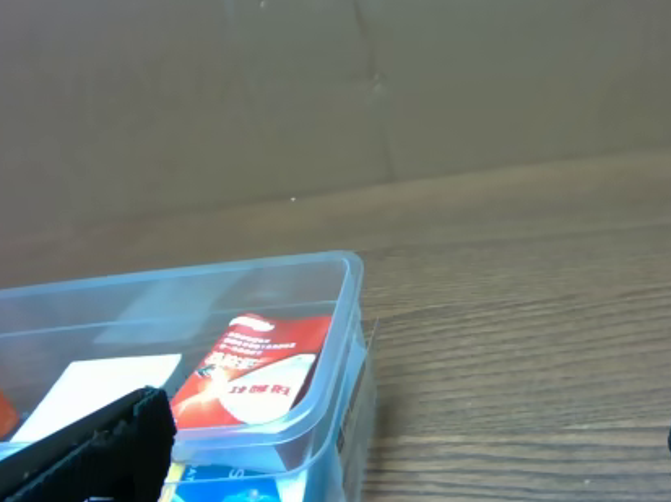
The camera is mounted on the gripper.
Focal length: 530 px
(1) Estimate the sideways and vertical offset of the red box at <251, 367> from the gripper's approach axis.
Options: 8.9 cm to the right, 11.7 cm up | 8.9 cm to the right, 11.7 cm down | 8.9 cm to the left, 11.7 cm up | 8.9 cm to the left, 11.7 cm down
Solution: 8.9 cm to the left, 11.7 cm down
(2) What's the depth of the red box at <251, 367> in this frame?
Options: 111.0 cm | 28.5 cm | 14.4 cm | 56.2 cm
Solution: 28.5 cm
